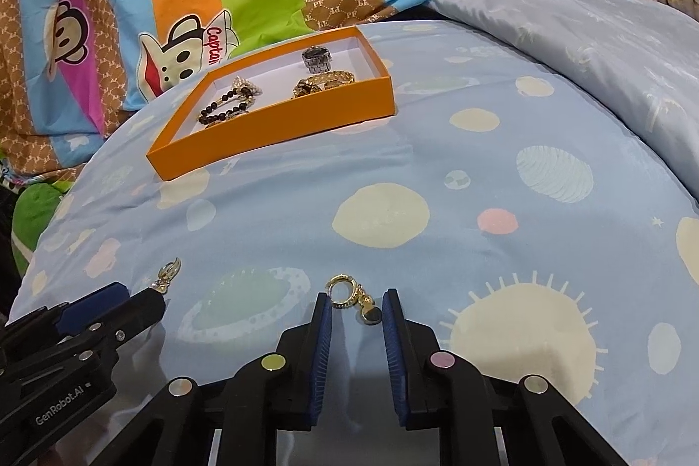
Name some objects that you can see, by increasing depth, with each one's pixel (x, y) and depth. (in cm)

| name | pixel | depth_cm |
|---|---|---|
| orange box | [180, 148] | 21.1 |
| gold bracelet | [330, 80] | 27.4 |
| black bead bracelet | [243, 89] | 30.2 |

